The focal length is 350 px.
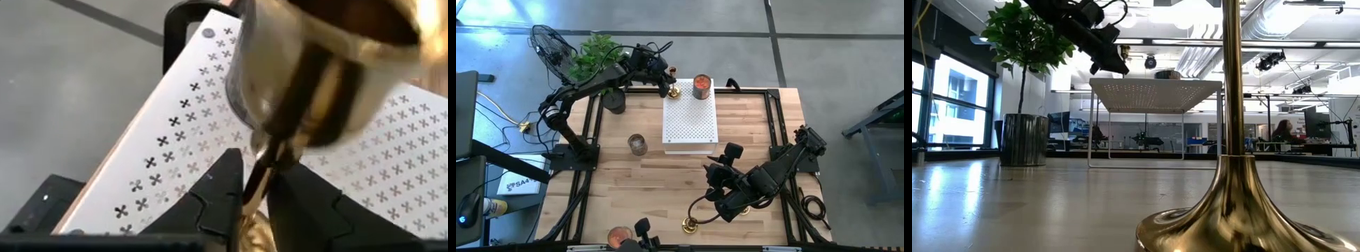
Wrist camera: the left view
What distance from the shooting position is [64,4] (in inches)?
67.57

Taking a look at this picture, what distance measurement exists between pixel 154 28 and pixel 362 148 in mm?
1631

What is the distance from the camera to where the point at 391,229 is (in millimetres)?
62

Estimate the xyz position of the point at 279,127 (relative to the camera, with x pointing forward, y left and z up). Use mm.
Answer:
(78, -12, 0)

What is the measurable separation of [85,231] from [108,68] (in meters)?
1.464

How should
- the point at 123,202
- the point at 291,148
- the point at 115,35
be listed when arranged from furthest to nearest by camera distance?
the point at 115,35, the point at 123,202, the point at 291,148

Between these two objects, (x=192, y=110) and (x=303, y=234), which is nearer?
(x=303, y=234)

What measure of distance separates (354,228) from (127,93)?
4.881 feet

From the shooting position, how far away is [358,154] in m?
0.224

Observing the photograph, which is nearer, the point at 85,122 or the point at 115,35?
the point at 85,122

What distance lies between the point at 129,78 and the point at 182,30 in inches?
43.25

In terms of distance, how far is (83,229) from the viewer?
0.573 feet

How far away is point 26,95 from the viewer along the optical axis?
1.397 m

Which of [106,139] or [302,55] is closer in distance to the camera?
[302,55]

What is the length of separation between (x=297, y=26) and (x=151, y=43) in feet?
5.515

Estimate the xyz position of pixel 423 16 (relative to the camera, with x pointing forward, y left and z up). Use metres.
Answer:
(0.077, -0.045, 0.025)

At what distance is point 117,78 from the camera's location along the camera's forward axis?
151.2 centimetres

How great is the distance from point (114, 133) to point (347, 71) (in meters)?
1.379

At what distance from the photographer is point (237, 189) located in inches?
3.12

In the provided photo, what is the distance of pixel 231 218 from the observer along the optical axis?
0.067 metres

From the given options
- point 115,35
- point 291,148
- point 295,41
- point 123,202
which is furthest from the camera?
point 115,35

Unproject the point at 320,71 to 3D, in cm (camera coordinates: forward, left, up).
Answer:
(6.3, -1.8, 1.0)

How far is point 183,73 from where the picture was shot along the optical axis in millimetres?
240
